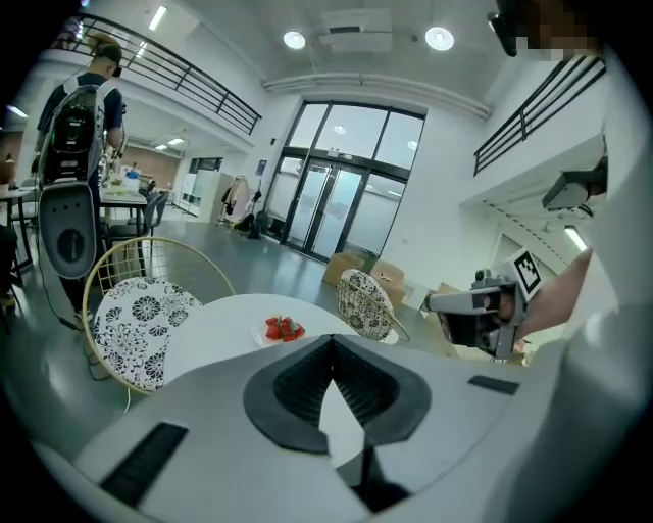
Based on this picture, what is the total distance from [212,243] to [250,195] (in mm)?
1661

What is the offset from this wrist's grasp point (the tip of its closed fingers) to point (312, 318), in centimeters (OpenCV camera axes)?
(-6.2, 13.7, 37.4)

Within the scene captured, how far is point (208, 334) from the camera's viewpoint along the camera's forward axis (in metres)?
0.269

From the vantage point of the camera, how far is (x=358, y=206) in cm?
353.2

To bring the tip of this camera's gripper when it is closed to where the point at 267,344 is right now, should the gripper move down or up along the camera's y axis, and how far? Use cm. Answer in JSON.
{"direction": "down", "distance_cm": 13.6}

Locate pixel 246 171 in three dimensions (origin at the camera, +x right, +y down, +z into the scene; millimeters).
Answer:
(-2466, -2655, 3902)

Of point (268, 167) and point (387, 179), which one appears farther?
point (268, 167)

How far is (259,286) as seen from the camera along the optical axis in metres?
2.007

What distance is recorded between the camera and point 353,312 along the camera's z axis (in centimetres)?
77.1

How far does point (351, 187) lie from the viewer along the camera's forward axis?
3507 millimetres

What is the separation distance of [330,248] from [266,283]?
6.602 feet

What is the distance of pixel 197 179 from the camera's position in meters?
3.956

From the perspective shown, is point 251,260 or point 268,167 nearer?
point 251,260

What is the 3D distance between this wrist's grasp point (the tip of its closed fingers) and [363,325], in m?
0.699

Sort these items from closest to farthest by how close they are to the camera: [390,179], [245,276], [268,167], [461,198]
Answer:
[245,276] < [461,198] < [390,179] < [268,167]

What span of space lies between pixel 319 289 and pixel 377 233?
1957 millimetres

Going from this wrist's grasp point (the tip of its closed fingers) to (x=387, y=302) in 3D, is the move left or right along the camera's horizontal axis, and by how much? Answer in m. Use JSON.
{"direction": "right", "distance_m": 0.239}

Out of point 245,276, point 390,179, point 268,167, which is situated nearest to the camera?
point 245,276

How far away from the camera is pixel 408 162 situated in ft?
9.882

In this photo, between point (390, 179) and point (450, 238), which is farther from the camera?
point (390, 179)

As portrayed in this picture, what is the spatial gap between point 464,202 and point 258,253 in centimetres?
433.7

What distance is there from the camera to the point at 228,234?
345.0 cm

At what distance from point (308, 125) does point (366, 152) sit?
77.71 inches

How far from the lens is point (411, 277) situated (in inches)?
119.97

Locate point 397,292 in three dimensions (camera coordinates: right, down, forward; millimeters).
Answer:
(1008, 482, 2145)

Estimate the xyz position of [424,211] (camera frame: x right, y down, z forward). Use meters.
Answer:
(1.999, -1.007, 2.846)

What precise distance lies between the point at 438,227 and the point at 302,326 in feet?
11.287
